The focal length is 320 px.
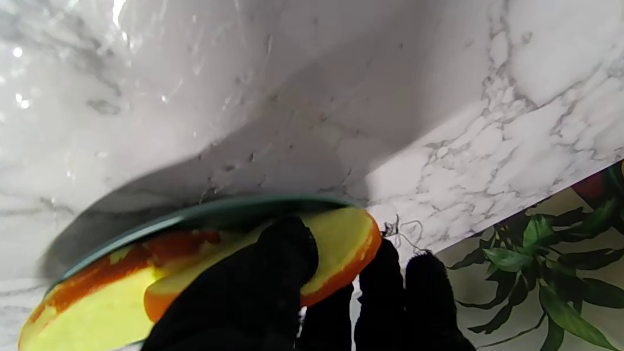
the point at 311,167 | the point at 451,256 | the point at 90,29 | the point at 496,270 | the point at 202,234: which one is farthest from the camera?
the point at 451,256

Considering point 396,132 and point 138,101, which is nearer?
point 138,101

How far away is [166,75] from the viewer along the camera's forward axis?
0.09 metres

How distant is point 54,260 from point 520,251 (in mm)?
715

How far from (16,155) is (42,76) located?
1.22 inches

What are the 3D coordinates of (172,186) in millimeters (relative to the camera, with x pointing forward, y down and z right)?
(129, 5, -57)

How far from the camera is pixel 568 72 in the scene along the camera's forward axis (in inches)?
6.71

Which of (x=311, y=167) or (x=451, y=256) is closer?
(x=311, y=167)

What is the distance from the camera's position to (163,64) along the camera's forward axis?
0.294 ft

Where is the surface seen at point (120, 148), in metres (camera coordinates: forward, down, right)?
(0.106, -0.009, -0.064)

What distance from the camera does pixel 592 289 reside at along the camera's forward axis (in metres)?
0.52

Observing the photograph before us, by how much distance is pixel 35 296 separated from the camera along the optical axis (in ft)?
0.51

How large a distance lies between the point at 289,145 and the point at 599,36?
0.518 feet

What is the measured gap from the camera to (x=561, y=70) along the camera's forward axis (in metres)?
0.17

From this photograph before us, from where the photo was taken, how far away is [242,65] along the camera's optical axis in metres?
0.10

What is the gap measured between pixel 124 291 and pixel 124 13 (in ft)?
0.33

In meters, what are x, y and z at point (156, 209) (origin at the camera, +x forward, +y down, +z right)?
(0.136, 0.015, -0.067)

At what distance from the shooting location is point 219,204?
0.14 m

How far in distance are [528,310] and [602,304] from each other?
0.11 meters

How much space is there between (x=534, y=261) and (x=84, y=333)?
69.9 cm

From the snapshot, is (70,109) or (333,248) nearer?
(70,109)

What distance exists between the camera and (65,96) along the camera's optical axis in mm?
86

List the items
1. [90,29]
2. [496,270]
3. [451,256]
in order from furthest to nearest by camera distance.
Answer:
[451,256]
[496,270]
[90,29]
